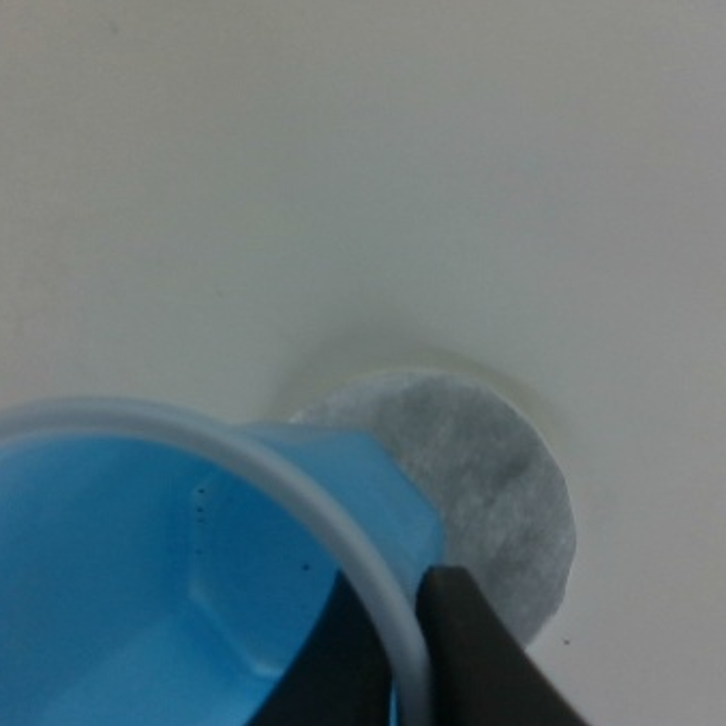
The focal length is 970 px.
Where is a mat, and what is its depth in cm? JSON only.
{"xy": [489, 493], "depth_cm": 25.8}
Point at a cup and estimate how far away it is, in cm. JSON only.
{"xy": [93, 607], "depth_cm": 16.4}
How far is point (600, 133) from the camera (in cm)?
25.8
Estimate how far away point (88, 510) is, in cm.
16.6
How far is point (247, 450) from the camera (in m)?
0.207
